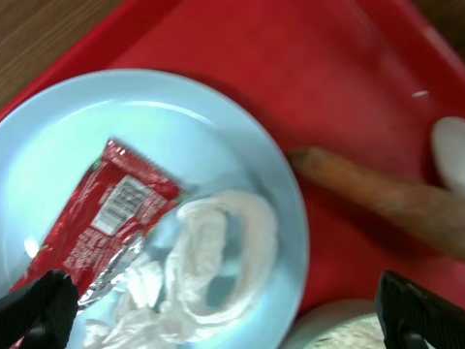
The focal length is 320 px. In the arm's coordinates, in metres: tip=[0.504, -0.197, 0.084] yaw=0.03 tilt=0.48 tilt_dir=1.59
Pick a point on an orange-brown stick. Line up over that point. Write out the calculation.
Orange-brown stick: pixel (410, 203)
Going straight down, the gripper lands at: (224, 238)
Offset right in the picture ≈ 0.096 m
Offset up in the picture ≈ 0.022 m
Picture right, in the arm's axes = (cos(yaw), sin(yaw)) = (cos(0.03), sin(0.03)) = (1.000, 0.030)
Picture up, in the arm's axes = (-sin(yaw), cos(yaw)) = (-0.030, 1.000)
Move = offset right × picture right + offset up × picture up = 0.096 × (1.000, 0.030) + 0.022 × (-0.030, 1.000) = (0.095, 0.025) m
Goal = tip + move = (0.504, -0.197) + (0.095, 0.025) = (0.599, -0.172) m
Length of the move = √(0.095² + 0.025²) = 0.098 m
Lined up before moving (within 0.02 m)? 0.098 ≥ 0.02, so no
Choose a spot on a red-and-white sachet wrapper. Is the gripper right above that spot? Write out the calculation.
Red-and-white sachet wrapper: pixel (109, 218)
Going straight down, the gripper lands at: (224, 238)
Offset right in the picture ≈ -0.062 m
Offset up in the picture ≈ 0.012 m
Picture right, in the arm's axes = (cos(yaw), sin(yaw)) = (cos(0.03), sin(0.03)) = (1.000, 0.030)
Picture up, in the arm's axes = (-sin(yaw), cos(yaw)) = (-0.030, 1.000)
Move = offset right × picture right + offset up × picture up = -0.062 × (1.000, 0.030) + 0.012 × (-0.030, 1.000) = (-0.062, 0.010) m
Goal = tip + move = (0.504, -0.197) + (-0.062, 0.010) = (0.442, -0.187) m
Length of the move = √((-0.062)² + 0.010²) = 0.063 m
Lined up (within 0.02 m)? 0.063 ≥ 0.02, so no
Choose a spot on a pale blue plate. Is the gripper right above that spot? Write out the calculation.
Pale blue plate: pixel (61, 126)
Going straight down, the gripper lands at: (224, 238)
Offset right in the picture ≈ -0.092 m
Offset up in the picture ≈ 0.063 m
Picture right, in the arm's axes = (cos(yaw), sin(yaw)) = (cos(0.03), sin(0.03)) = (1.000, 0.030)
Picture up, in the arm's axes = (-sin(yaw), cos(yaw)) = (-0.030, 1.000)
Move = offset right × picture right + offset up × picture up = -0.092 × (1.000, 0.030) + 0.063 × (-0.030, 1.000) = (-0.094, 0.060) m
Goal = tip + move = (0.504, -0.197) + (-0.094, 0.060) = (0.410, -0.137) m
Length of the move = √((-0.094)² + 0.060²) = 0.112 m
Lined up (within 0.02 m)? 0.112 ≥ 0.02, so no
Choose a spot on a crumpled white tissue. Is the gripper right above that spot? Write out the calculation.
Crumpled white tissue: pixel (205, 253)
Going straight down, the gripper lands at: (224, 238)
Offset right in the picture ≈ -0.010 m
Offset up in the picture ≈ -0.009 m
Picture right, in the arm's axes = (cos(yaw), sin(yaw)) = (cos(0.03), sin(0.03)) = (1.000, 0.030)
Picture up, in the arm's axes = (-sin(yaw), cos(yaw)) = (-0.030, 1.000)
Move = offset right × picture right + offset up × picture up = -0.010 × (1.000, 0.030) + (-0.009) × (-0.030, 1.000) = (-0.010, -0.009) m
Goal = tip + move = (0.504, -0.197) + (-0.010, -0.009) = (0.494, -0.206) m
Length of the move = √((-0.010)² + (-0.009)²) = 0.013 m
Lined up (within 0.02 m)? 0.013 < 0.02, so yes
